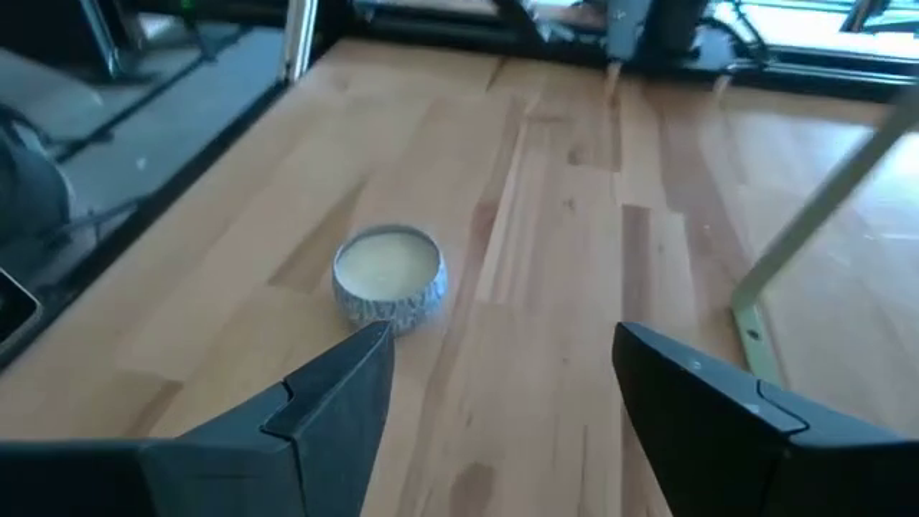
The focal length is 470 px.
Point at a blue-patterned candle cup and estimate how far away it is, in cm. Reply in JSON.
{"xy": [388, 264], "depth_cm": 25.8}
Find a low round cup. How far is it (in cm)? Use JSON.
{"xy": [407, 310], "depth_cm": 23.9}
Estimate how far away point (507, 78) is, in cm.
47.0
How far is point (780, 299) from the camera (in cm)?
28.3
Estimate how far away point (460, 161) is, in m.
0.372
